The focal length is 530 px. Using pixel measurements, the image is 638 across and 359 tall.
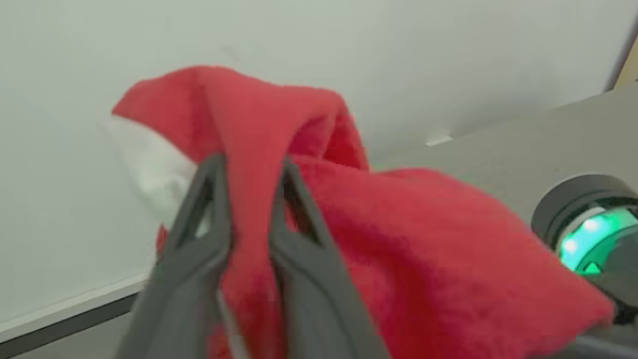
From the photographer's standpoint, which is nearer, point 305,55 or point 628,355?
point 628,355

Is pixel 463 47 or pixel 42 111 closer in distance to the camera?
pixel 42 111

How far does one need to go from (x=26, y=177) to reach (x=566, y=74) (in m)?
1.37

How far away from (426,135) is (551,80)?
50.1 cm

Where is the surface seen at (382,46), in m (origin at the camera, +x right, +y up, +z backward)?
(0.110, 0.236, -0.934)

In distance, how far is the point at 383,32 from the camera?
921 mm

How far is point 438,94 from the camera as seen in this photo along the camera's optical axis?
3.684ft

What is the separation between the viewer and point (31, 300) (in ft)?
2.28

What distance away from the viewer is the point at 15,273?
65.7 centimetres

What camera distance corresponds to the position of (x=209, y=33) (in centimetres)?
68.6

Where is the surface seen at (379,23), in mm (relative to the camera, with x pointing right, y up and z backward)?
(102, 269, -901)

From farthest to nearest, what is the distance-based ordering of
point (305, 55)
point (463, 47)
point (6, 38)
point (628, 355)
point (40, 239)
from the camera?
1. point (463, 47)
2. point (305, 55)
3. point (40, 239)
4. point (6, 38)
5. point (628, 355)

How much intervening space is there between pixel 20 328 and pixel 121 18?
0.45 meters

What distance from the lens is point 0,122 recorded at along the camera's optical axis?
0.55 metres

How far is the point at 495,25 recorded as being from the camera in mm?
1140

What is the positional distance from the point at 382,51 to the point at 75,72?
0.55 m

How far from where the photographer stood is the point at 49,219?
654 millimetres
